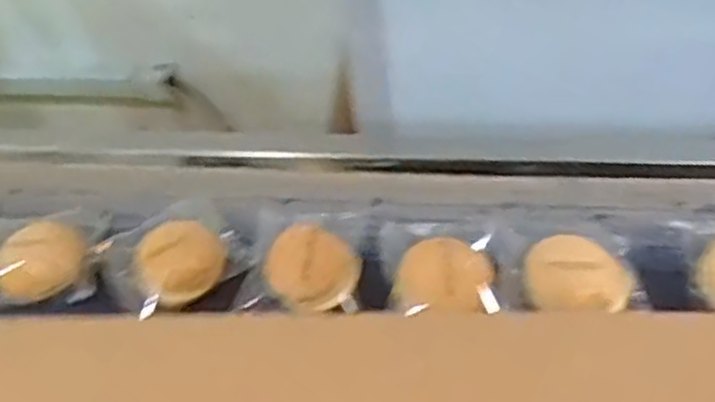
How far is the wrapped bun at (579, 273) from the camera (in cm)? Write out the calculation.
Opposite edges: (522, 277), (634, 277)
Physical size ≈ 11.6 cm
Size in pixels = 634 - 522 = 112 px
Focal length ≈ 700 px
Distance = focal length × physical size / size in pixels = 700 × 11.6 / 112 = 72.5 cm
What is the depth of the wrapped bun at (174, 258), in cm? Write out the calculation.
Opposite edges: (132, 262), (226, 262)
Physical size ≈ 10.5 cm
Size in pixels = 226 - 132 = 94 px
Distance = focal length × physical size / size in pixels = 700 × 10.5 / 94 = 78.2 cm
